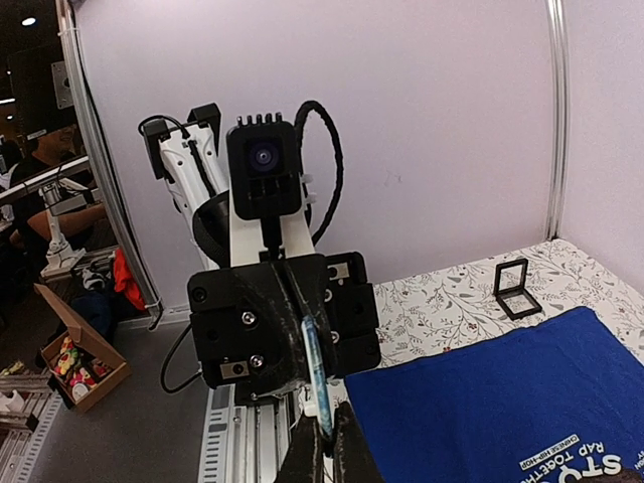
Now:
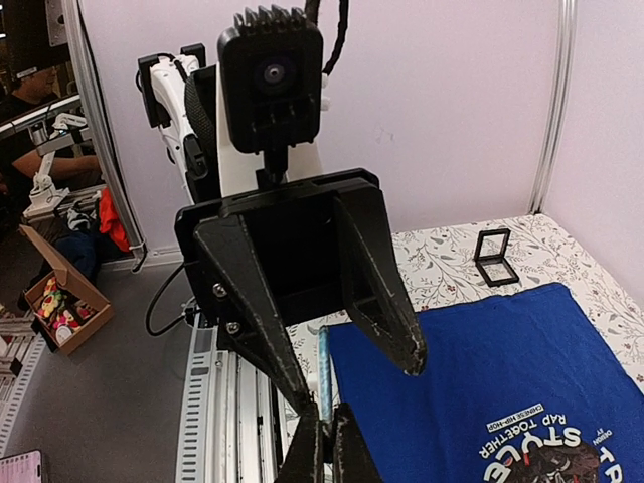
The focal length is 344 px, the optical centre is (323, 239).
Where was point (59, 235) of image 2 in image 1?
[76, 295]
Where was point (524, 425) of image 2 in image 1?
[560, 458]
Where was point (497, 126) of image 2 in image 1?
[503, 155]
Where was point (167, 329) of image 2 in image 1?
[183, 386]
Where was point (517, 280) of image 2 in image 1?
[540, 309]
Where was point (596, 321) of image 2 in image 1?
[625, 340]
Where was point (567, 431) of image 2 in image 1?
[606, 459]
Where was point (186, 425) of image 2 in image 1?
[204, 481]
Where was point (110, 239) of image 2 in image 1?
[125, 298]
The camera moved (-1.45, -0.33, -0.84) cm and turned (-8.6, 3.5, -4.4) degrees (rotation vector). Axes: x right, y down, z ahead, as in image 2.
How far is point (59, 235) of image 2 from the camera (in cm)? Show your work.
Match in image 1: (76, 295)
Lens distortion: too large to triangulate
Estimated depth ≈ 64.0 cm
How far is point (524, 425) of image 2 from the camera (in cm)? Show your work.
Match in image 1: (560, 458)
Lens distortion: too large to triangulate
Estimated depth ≈ 35.6 cm
